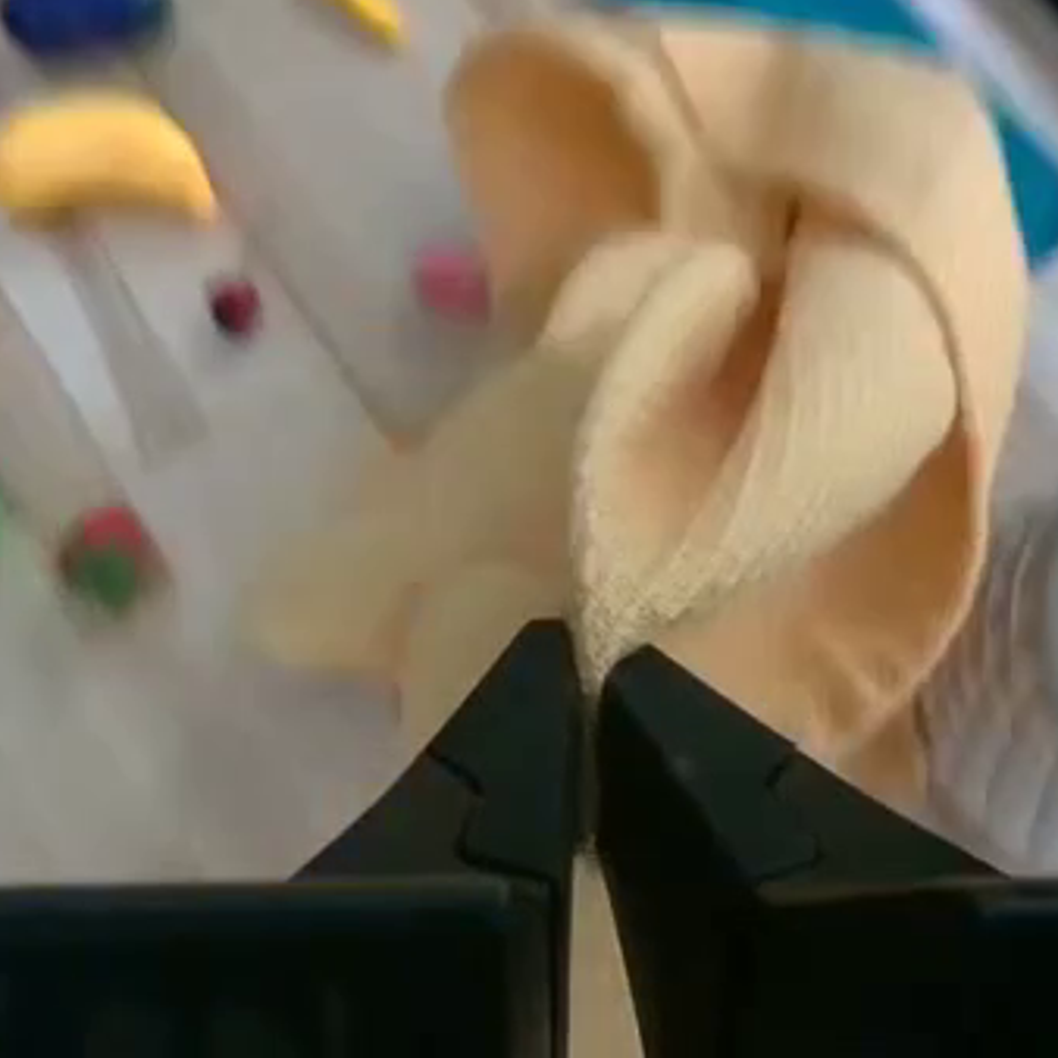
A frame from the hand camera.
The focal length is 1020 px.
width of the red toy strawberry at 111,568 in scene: 1.4in
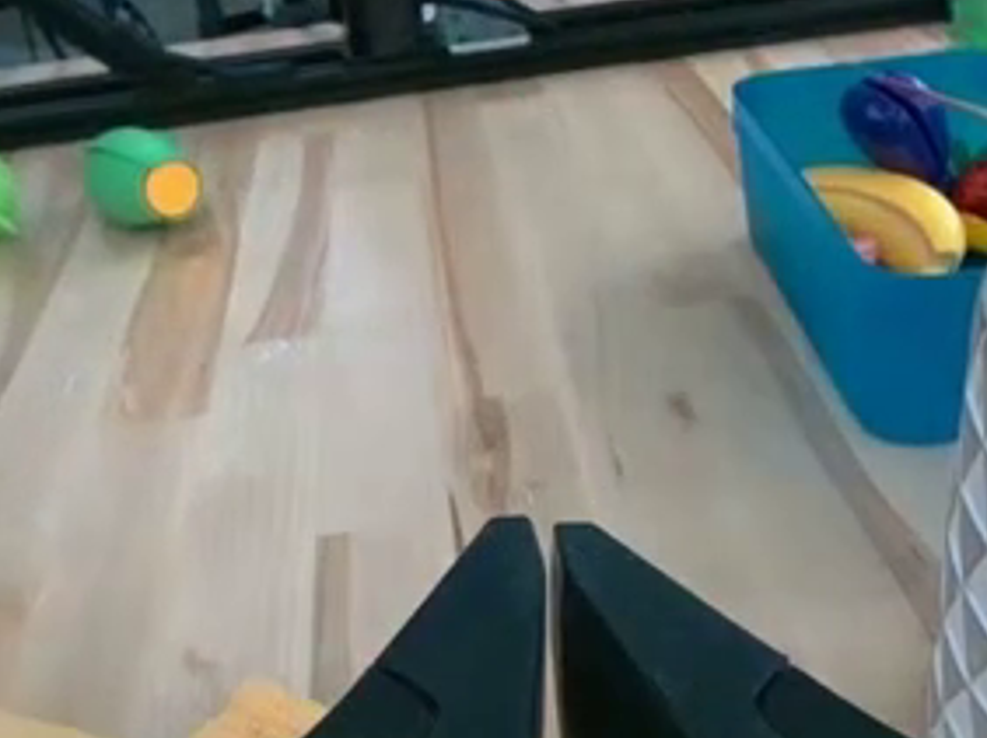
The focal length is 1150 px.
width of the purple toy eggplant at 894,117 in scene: 1.5in
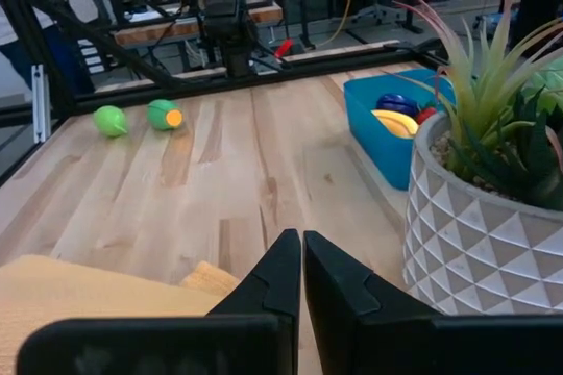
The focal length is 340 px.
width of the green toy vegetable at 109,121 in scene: 1.9in
